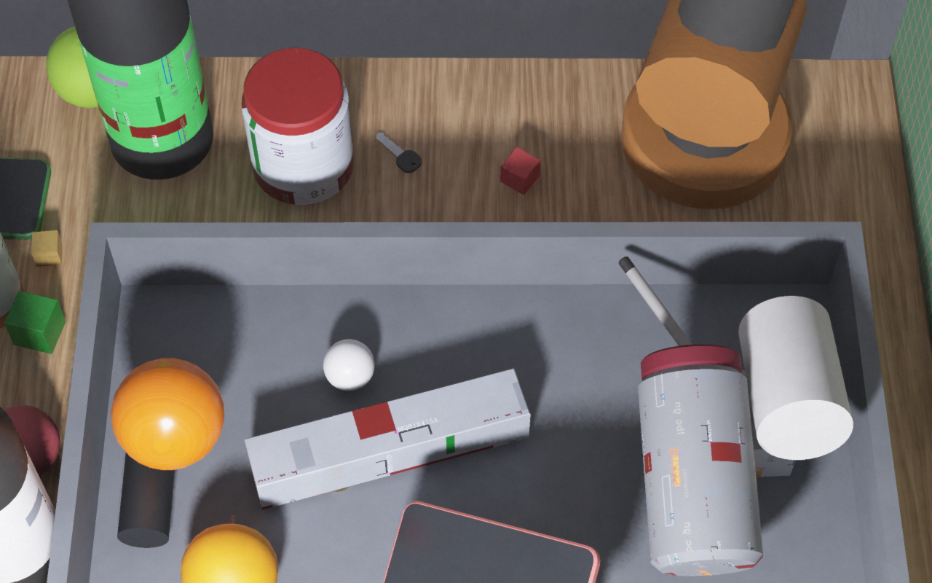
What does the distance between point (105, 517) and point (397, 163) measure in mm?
386

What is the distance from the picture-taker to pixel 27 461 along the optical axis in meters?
1.22

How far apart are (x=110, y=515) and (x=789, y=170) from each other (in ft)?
2.05

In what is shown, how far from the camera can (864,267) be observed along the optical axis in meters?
1.39

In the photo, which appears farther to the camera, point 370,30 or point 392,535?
point 370,30

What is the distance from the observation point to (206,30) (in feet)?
6.11

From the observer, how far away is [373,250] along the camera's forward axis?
4.650 feet

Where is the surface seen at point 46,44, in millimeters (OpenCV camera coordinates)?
(-436, -257, 1882)

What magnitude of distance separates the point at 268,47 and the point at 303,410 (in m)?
0.60

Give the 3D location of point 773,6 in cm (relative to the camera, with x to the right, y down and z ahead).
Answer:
(22.5, -20.8, 132.2)

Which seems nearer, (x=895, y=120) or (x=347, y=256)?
(x=347, y=256)

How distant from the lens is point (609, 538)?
1.35 metres

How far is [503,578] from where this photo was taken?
1.24 metres

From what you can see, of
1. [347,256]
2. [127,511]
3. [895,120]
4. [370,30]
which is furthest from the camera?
[370,30]

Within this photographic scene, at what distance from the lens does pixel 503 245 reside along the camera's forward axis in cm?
141.1

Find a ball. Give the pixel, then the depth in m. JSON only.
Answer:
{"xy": [349, 364], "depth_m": 1.383}

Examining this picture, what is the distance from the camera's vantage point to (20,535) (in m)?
1.25

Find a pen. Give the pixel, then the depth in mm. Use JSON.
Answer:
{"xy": [654, 302], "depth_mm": 1380}

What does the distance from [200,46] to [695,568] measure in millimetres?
877
